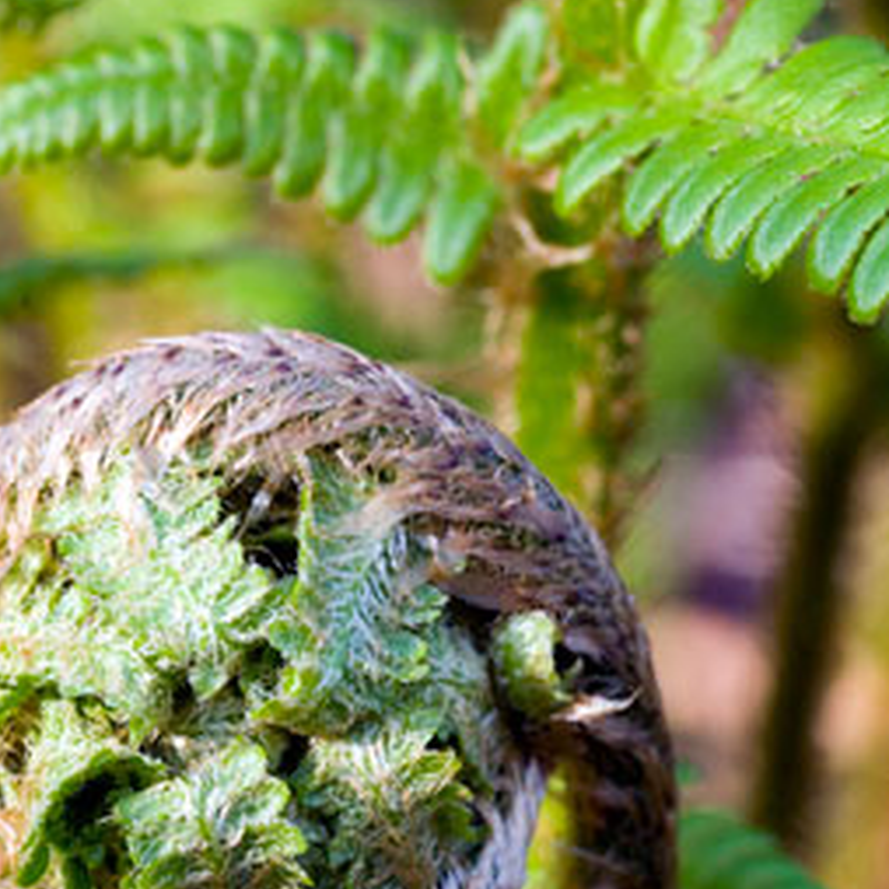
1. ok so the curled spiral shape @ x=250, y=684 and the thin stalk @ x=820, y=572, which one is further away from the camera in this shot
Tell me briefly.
the thin stalk
